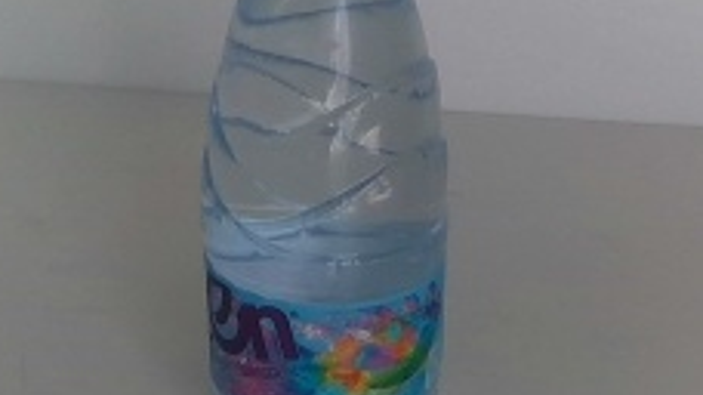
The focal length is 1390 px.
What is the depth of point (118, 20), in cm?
61.6
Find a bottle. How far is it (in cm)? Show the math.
Location: (325, 146)
Opposite edges: (205, 157), (445, 157)
Size in pixels = 445 - 205 = 240 px
Physical size ≈ 6.2 cm
Depth = focal length × physical size / size in pixels = 1390 × 6.2 / 240 = 35.9 cm
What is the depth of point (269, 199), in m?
0.344
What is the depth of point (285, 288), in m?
0.354
